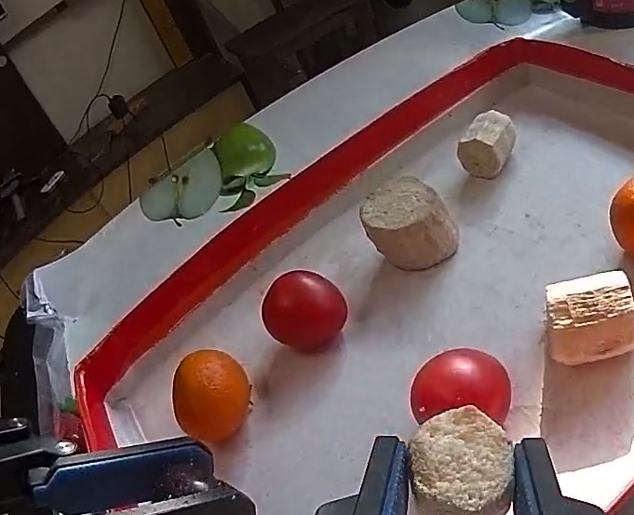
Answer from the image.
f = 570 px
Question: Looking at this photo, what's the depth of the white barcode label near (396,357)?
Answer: can't see any white barcode label

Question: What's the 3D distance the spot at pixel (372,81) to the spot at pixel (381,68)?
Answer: 1.2 cm

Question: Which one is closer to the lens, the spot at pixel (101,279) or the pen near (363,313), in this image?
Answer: not in this picture

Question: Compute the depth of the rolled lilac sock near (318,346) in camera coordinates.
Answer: no rolled lilac sock in this image

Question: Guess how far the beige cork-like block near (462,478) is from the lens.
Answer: 10.5 cm

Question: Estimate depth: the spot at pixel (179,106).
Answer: 176.1 cm

